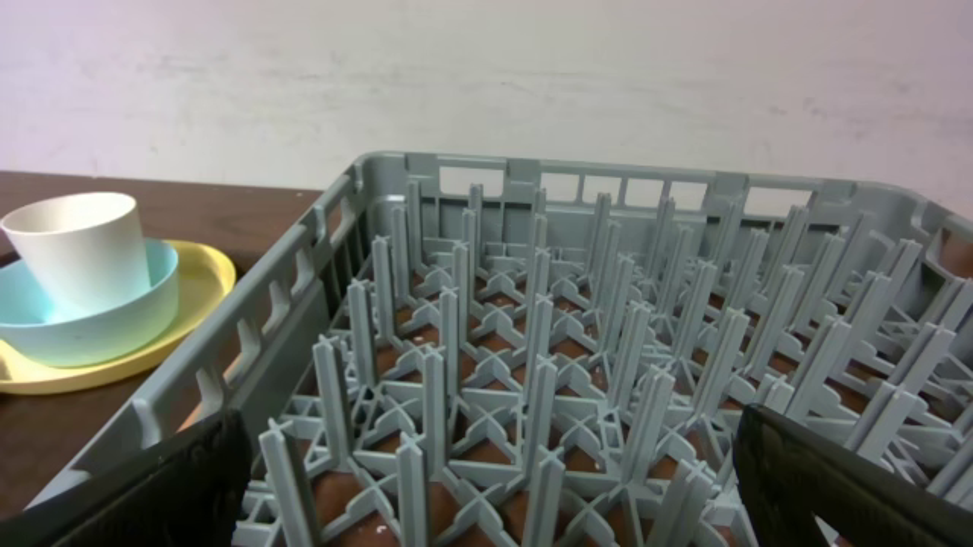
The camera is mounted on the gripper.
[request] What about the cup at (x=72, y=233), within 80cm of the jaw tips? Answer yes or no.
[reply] yes
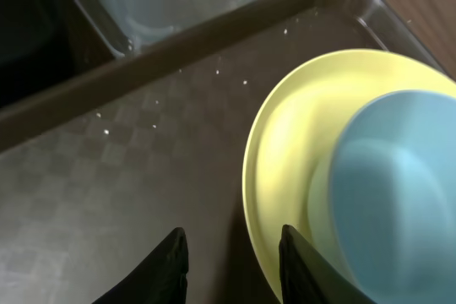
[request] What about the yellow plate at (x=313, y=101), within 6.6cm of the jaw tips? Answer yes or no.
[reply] no
